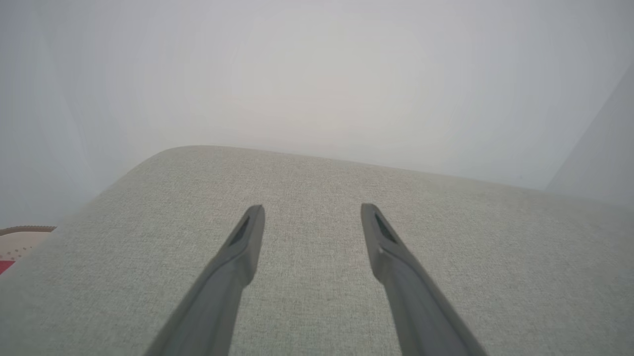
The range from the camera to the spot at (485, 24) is 49.1 cm.
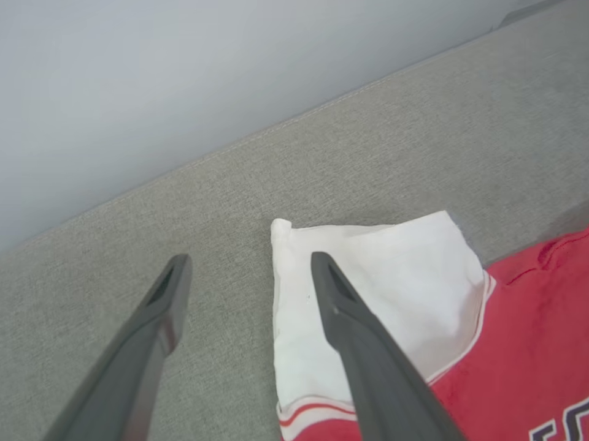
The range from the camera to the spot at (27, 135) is 26.2 cm.
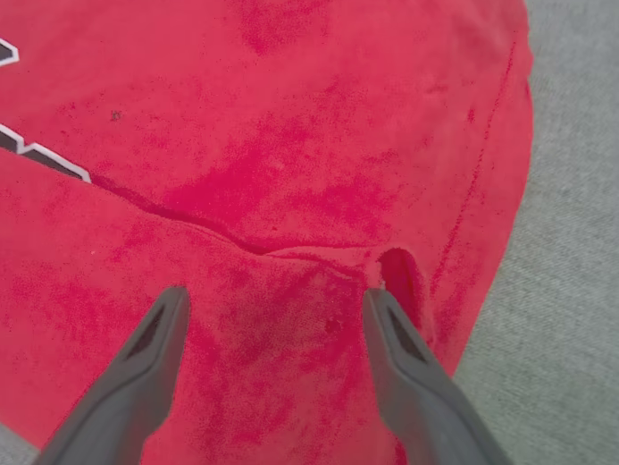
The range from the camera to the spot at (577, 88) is 18.6 cm.
